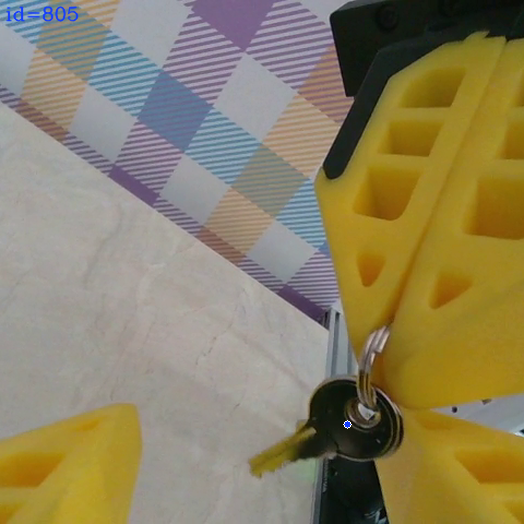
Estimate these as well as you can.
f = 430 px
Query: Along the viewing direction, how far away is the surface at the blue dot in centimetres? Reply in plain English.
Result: The z-distance from the camera to the surface at the blue dot is 6.9 cm.
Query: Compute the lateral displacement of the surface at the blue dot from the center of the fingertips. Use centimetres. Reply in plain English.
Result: Compared with the fingertips, the surface at the blue dot sits off to the side by 1.4 cm to the right.
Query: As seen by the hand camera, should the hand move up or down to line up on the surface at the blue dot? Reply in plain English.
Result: The gripper, to aim squarely at the surface at the blue dot, must move in the image up.
